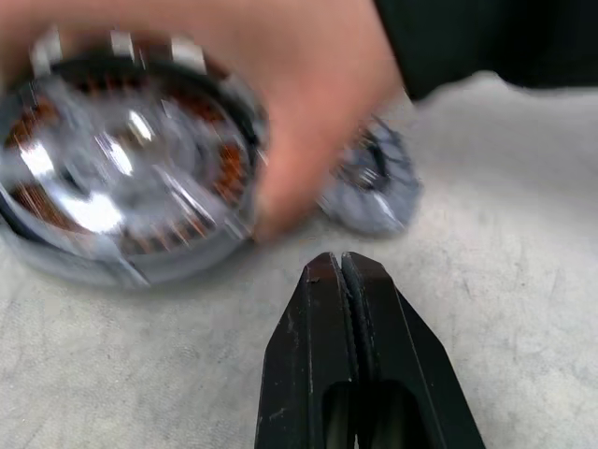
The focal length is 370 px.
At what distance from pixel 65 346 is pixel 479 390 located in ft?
0.478

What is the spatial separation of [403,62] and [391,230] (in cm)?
8.1

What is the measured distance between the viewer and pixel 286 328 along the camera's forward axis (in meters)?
0.067

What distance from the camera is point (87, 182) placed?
0.108 m

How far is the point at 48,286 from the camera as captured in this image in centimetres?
12.4

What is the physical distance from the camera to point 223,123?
0.129 metres

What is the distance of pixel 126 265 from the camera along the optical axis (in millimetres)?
108

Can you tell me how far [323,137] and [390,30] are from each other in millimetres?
30

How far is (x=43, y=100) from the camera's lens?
0.108m

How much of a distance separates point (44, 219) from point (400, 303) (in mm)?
97

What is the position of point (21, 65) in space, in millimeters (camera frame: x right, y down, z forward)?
(-73, -43, 98)

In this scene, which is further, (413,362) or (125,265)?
(125,265)

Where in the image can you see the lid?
(375, 181)

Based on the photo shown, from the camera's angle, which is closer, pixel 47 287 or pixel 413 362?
pixel 413 362

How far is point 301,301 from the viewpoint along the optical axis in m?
0.070

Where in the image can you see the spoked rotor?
[121,158]

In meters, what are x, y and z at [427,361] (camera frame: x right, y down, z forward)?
(0.022, 0.023, 0.061)

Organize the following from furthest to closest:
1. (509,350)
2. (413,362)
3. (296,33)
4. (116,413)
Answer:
(509,350) > (116,413) > (296,33) > (413,362)

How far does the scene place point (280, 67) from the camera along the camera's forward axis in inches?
3.45
